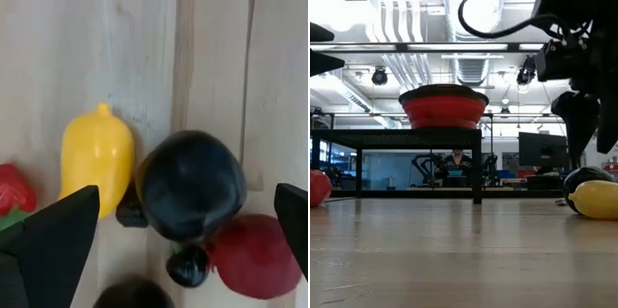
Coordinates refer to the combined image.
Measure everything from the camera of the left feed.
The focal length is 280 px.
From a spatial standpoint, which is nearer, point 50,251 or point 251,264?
point 50,251

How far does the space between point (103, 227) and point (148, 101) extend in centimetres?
8.5

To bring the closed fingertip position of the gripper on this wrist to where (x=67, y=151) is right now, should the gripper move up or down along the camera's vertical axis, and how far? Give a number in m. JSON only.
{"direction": "up", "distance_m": 0.020}

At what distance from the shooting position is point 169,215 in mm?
129

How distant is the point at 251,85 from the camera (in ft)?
0.55

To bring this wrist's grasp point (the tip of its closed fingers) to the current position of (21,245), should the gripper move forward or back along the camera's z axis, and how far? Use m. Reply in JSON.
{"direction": "back", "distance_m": 0.045}

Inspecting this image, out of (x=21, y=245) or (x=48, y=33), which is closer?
(x=21, y=245)

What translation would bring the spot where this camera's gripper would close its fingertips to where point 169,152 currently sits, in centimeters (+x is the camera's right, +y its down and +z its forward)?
(-0.8, -1.9, 2.0)

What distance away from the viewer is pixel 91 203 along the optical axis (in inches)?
3.91

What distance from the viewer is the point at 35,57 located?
0.568 ft

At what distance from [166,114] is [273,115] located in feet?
0.22

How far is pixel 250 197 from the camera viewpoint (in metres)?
0.17

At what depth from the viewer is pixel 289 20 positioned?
0.534 feet

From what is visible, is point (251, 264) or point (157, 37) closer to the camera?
point (251, 264)

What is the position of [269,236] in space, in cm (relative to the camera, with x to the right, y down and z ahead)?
(5.8, 4.2, 13.8)

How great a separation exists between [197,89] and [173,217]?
0.268 feet

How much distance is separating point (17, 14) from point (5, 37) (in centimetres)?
1.5

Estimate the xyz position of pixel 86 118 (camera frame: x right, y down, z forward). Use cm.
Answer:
(-3.7, -2.0, 15.6)

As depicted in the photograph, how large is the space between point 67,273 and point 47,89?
0.13m

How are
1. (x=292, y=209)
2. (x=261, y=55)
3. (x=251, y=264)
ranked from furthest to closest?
(x=261, y=55)
(x=251, y=264)
(x=292, y=209)

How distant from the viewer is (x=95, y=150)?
0.492 ft

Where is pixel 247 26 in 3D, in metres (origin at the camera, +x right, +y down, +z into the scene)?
(0.056, -0.077, 0.165)

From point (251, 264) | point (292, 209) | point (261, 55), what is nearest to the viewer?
point (292, 209)

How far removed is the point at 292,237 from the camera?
0.309ft

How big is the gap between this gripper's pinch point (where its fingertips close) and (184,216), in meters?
0.02

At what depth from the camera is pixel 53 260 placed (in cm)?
7.4

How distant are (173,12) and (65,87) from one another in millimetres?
80
